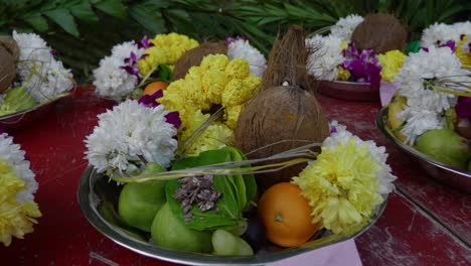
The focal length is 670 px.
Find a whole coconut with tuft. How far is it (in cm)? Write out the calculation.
Position in the image: (281, 109)
Endpoints: (267, 187), (297, 26)
Size in pixels = sqrt((297 - 267)**2 + (187 - 26)**2) = 164 px
True size ~ 17.7 cm
Depth = focal length * true size / size in pixels = 670 * 17.7 / 164 = 72.3 cm
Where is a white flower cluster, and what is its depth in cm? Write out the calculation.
Position in the image: (424, 97)
Endpoints: (410, 142), (440, 47)
Size in pixels = sqrt((440 - 410)**2 + (142 - 47)**2) = 100 px
True size ~ 13.3 cm
Depth = focal length * true size / size in pixels = 670 * 13.3 / 100 = 89.1 cm
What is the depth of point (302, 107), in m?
0.71
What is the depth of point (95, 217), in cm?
69.0
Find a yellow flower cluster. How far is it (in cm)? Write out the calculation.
Position in the image: (208, 96)
Endpoints: (182, 139), (239, 58)
Size in pixels = sqrt((239 - 182)**2 + (139 - 58)**2) = 99 px
True size ~ 12.8 cm
Depth = focal length * true size / size in pixels = 670 * 12.8 / 99 = 86.6 cm
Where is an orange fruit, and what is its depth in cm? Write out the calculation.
Position in the image: (286, 215)
Endpoints: (273, 185), (299, 245)
Size in pixels = sqrt((299 - 273)**2 + (245 - 185)**2) = 65 px
True size ~ 6.6 cm
Depth = focal length * true size / size in pixels = 670 * 6.6 / 65 = 68.0 cm
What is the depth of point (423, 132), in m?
0.86
